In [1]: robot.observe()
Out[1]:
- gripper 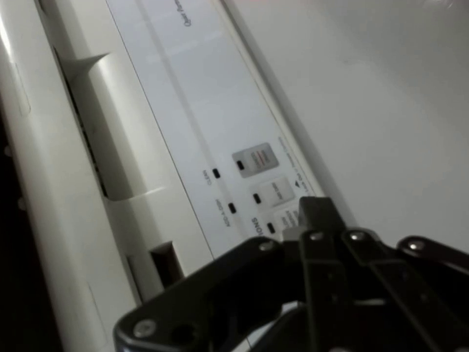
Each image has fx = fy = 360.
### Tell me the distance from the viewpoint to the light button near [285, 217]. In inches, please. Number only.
7.8

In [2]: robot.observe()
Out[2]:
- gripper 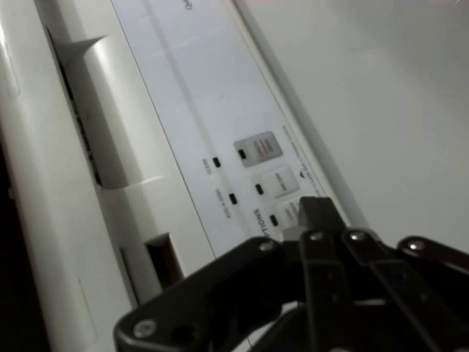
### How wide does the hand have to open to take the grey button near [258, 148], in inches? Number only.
0.7

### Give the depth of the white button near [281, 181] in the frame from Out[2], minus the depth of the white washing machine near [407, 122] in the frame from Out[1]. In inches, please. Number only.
-3.6

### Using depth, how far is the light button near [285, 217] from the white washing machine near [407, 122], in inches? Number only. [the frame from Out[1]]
6.0

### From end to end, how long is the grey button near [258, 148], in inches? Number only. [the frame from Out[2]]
0.9

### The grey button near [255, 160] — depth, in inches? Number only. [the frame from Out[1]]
8.2

